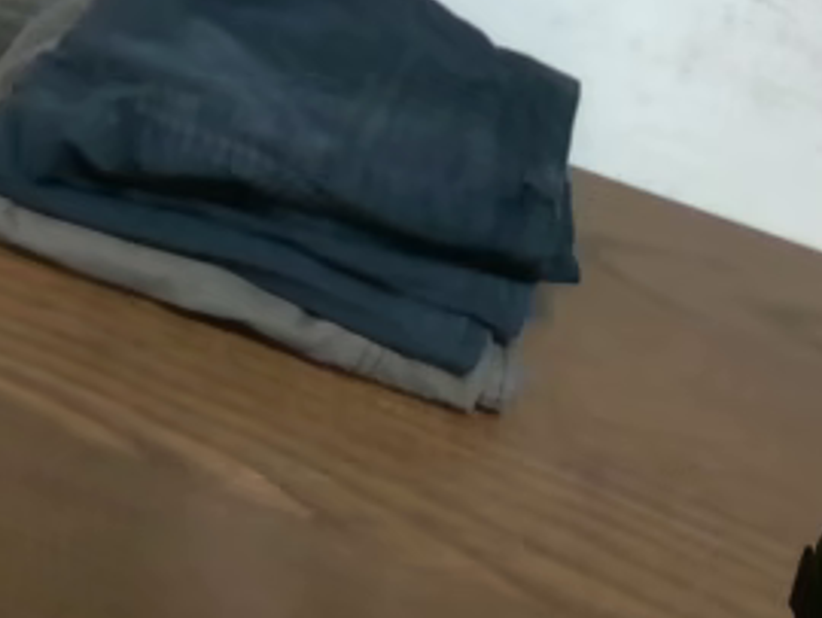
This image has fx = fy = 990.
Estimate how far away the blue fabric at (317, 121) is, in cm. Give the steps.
Real span ≈ 22.9 cm
Endpoints: (74, 27), (570, 220)
Span in the image = √((570 − 74)² + (220 − 27)²) = 532 px
Distance from the camera = focal length × real span ÷ span in the image = 990 × 22.9 ÷ 532 = 42.6 cm
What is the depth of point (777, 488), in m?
0.40
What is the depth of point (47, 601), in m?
0.28
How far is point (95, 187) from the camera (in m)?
0.38
